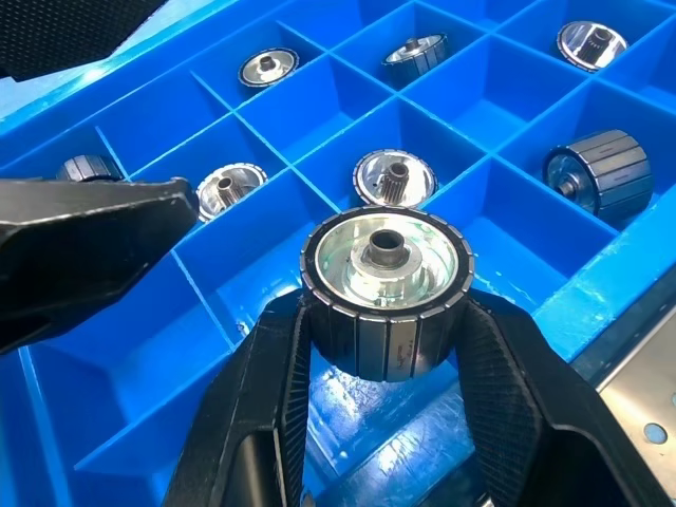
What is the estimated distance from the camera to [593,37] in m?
0.191

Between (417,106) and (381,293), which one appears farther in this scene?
(417,106)

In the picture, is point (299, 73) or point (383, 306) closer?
point (383, 306)

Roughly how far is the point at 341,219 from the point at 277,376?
1.76 inches

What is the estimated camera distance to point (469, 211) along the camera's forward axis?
0.575ft

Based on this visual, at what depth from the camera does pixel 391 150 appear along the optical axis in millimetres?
182

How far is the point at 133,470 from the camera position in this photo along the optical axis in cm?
13.8

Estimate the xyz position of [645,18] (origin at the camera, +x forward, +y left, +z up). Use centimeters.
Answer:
(19.1, -14.6, 11.1)

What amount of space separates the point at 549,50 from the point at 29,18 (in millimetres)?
217

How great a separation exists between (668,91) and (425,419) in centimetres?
20.8

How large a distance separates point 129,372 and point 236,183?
9.2cm

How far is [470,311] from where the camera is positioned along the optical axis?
84mm

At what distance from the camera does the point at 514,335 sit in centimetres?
7.2

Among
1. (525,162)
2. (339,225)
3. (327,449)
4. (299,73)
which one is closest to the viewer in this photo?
(339,225)

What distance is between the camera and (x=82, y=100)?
0.199m

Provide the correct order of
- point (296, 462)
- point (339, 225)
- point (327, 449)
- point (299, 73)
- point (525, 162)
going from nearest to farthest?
point (296, 462) → point (339, 225) → point (327, 449) → point (525, 162) → point (299, 73)

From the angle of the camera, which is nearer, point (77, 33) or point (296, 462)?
point (296, 462)

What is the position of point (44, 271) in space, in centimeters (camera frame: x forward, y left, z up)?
(5.9, 4.1, -0.2)

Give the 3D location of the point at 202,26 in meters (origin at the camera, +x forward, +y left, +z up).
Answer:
(0.210, 0.066, 0.117)

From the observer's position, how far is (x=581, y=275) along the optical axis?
0.112m

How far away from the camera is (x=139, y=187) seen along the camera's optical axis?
0.208 ft

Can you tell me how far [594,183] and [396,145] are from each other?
88 millimetres

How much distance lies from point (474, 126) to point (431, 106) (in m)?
0.029
